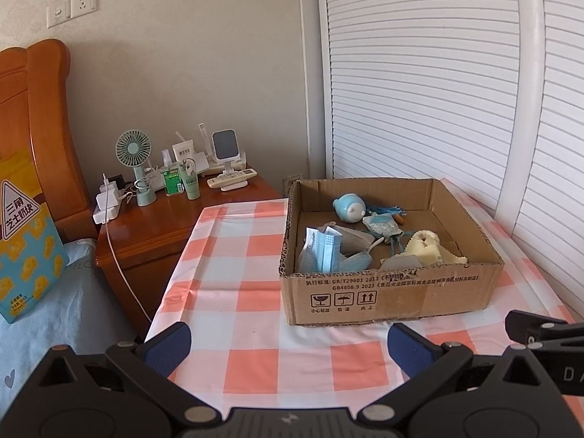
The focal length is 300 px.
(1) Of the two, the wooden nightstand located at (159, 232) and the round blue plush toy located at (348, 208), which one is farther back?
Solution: The wooden nightstand
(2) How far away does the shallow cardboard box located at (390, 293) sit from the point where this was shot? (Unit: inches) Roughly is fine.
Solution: 12 inches
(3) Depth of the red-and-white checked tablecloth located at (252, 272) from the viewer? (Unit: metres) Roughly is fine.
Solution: 0.43 metres
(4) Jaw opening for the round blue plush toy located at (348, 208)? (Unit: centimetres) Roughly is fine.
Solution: 5 centimetres
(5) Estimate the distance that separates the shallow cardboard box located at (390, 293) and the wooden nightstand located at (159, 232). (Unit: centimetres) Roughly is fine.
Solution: 54 centimetres
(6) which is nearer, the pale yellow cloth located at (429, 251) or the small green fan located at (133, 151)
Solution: The pale yellow cloth
